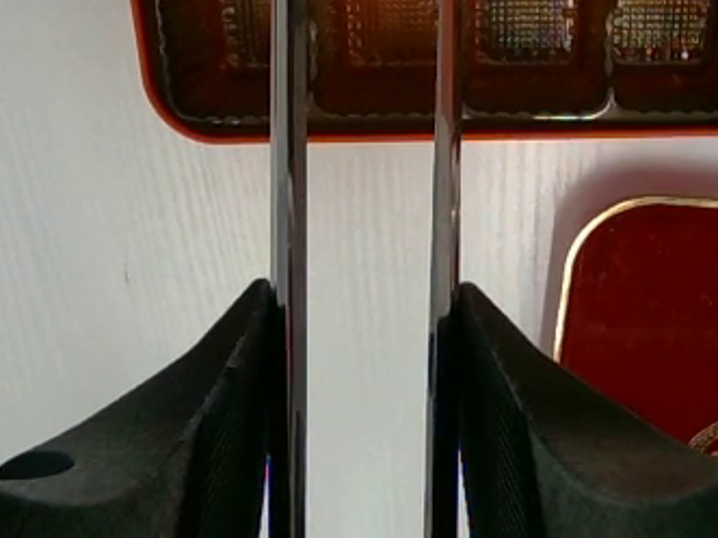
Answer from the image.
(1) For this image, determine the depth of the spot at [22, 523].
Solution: Estimated at 0.045 m.
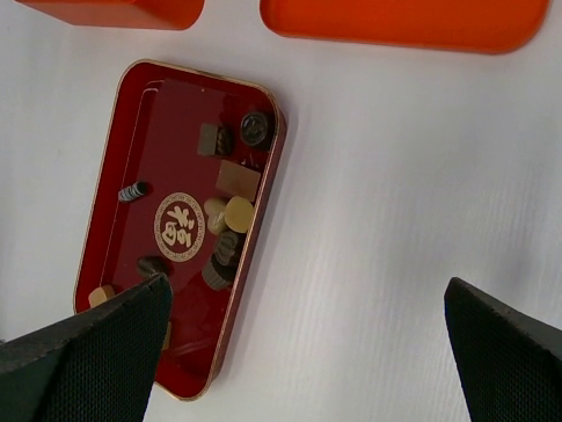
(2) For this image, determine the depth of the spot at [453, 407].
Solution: Estimated at 0.252 m.
